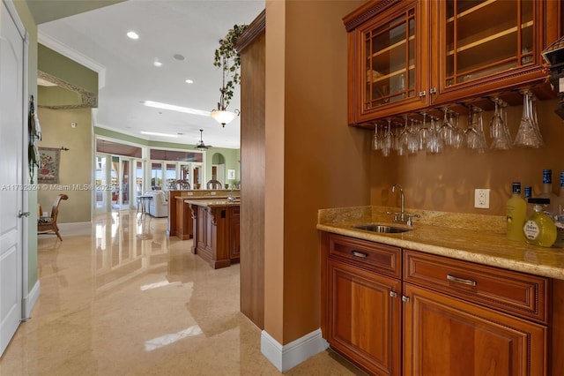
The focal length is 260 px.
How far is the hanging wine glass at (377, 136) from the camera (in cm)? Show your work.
Opposite edges: (377, 123), (377, 150)
Physical size ≈ 21.2 cm
Size in the image = 150 - 123 = 27 px
Distance from the camera = focal length · physical size / size in the image = 260 · 21.2 / 27 = 204.1 cm
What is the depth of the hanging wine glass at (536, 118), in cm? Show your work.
Opposite edges: (532, 94), (540, 146)
Physical size ≈ 28.9 cm
Size in the image = √((540 - 532)² + (146 - 94)²) = 53 px
Distance from the camera = focal length · physical size / size in the image = 260 · 28.9 / 53 = 141.8 cm
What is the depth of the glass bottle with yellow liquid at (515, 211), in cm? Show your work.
Opposite edges: (516, 182), (516, 241)
Physical size ≈ 32.0 cm
Size in the image = 241 - 182 = 59 px
Distance from the camera = focal length · physical size / size in the image = 260 · 32.0 / 59 = 141.0 cm
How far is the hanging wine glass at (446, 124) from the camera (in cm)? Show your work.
Opposite edges: (447, 109), (445, 144)
Physical size ≈ 23.5 cm
Size in the image = √((447 - 445)² + (144 - 109)²) = 35 px
Distance from the camera = focal length · physical size / size in the image = 260 · 23.5 / 35 = 174.6 cm
